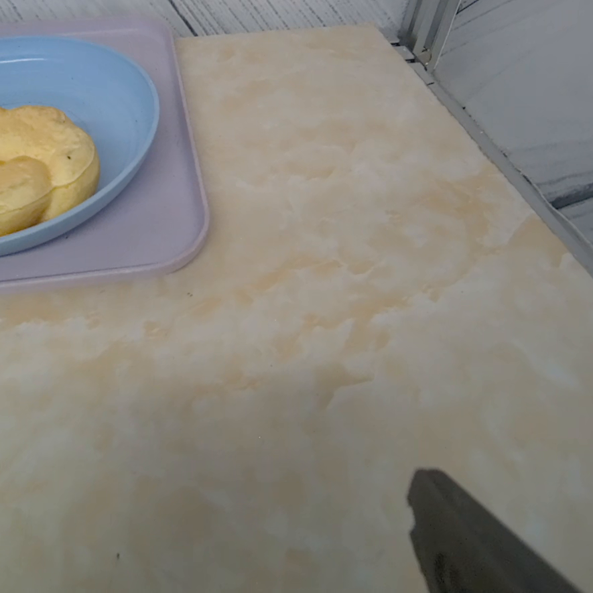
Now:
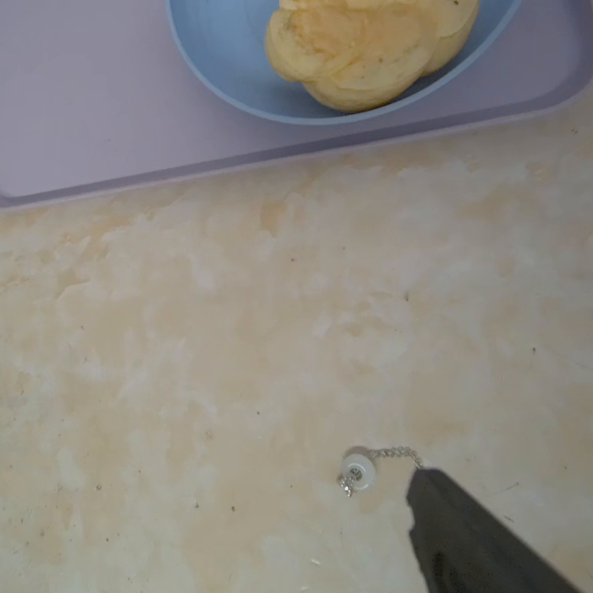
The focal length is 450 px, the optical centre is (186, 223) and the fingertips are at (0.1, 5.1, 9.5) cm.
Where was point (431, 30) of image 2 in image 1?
[46, 178]
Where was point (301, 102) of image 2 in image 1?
out of view
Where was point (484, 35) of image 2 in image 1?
[99, 191]
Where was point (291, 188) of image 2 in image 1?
out of view
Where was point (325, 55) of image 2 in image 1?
out of view
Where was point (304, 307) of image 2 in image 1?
out of view
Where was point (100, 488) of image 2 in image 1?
out of view
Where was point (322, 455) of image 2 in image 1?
out of view
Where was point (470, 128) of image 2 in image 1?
[90, 278]
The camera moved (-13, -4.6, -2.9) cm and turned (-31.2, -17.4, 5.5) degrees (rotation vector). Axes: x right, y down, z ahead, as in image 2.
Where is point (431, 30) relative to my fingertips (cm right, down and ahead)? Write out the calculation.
Same point in image 1: (46, 178)
Lens distortion: small
Without the rotation = (46, 178) rotated by (31.2, 17.4, -5.5) degrees = (158, -94)
Disparity in x = 158 − 431 = -273 px
Pixels from centre = 158 − 186 = -28 px
Depth = (focal length × move right − pixels from centre × move ahead) / disparity = (450 × (-13) − (-28) × (-2.9)) / (-273) = (-5850 − 81.2) / (-273) = -5931.2 / (-273) = 21.7 cm
Right of the camera ≈ 11.9 cm
Down from the camera ≈ -8.7 cm
Offset = (right, down, depth) − fingertips = (11.9, -8.7, 21.7) − (0.1, 5.1, 9.5) = (11.8, -13.8, 12.2) cm
Between the fingers? no
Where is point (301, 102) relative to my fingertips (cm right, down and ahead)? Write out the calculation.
Same point in image 1: out of view, so can't triangulate
Depth by eye ≈ 25.6 cm
Right of the camera ≈ 6.6 cm
Down from the camera ≈ -6.4 cm
Offset = (right, down, depth) − fingertips = (6.6, -6.4, 25.6) − (0.1, 5.1, 9.5) = (6.5, -11.5, 16.1) cm
Between the fingers? no
